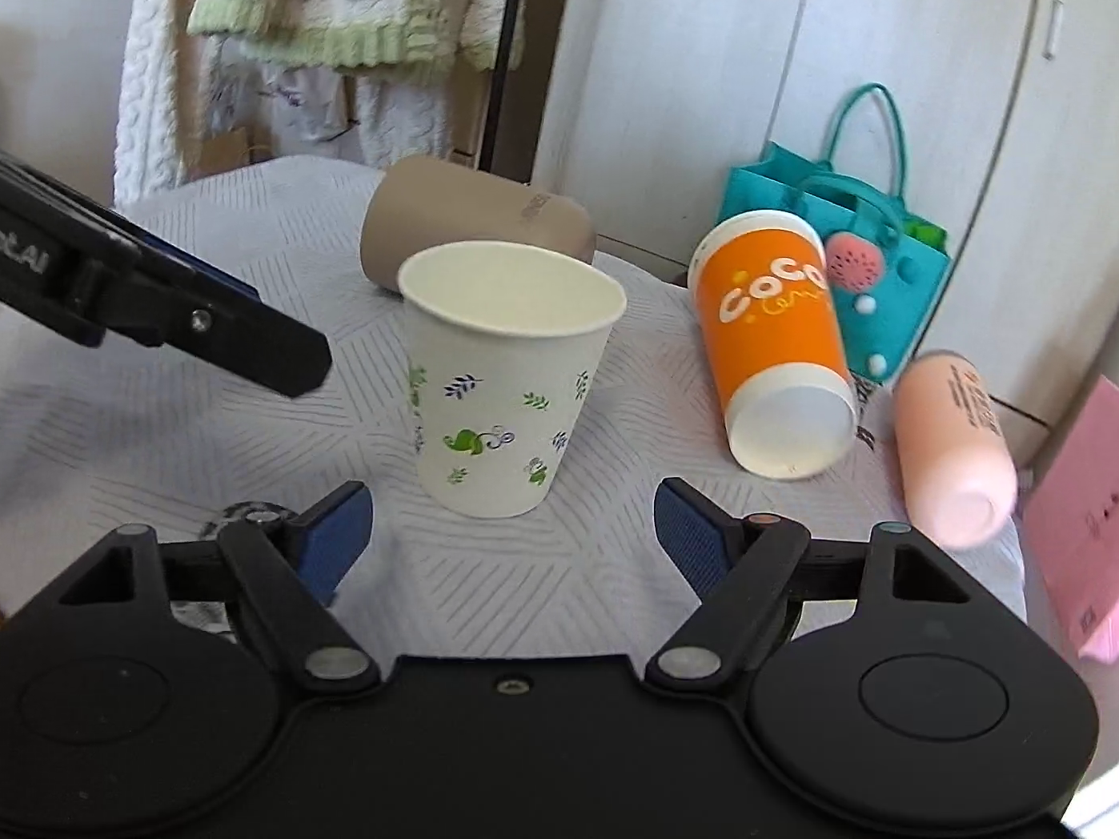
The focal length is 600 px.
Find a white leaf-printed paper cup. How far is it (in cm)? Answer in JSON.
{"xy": [505, 323], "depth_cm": 16.9}
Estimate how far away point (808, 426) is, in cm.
23.4
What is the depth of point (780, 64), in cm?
72.6
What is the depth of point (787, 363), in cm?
23.4
